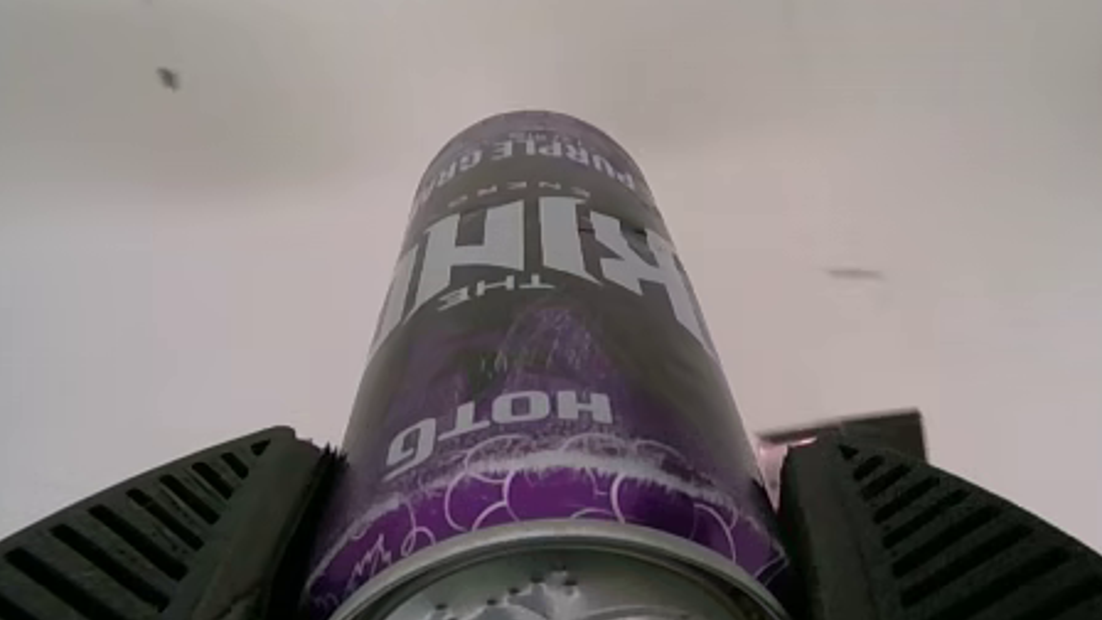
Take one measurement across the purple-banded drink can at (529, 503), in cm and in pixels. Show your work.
Real span: about 4.8 cm
Edges: (339, 486), (772, 526)
Span in pixels = sqrt((772 - 339)^2 + (526 - 486)^2) = 435 px
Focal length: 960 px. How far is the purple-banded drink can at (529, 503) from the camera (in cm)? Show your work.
Distance = focal length * real span / span in pixels = 960 * 4.8 / 435 = 10.6 cm
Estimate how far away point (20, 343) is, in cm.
30.4
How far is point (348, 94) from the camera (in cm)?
33.4
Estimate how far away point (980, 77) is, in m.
0.40
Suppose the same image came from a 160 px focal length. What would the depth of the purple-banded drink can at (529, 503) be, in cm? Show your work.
Distance = focal length * real span / span in pixels = 160 * 4.8 / 435 = 1.8 cm
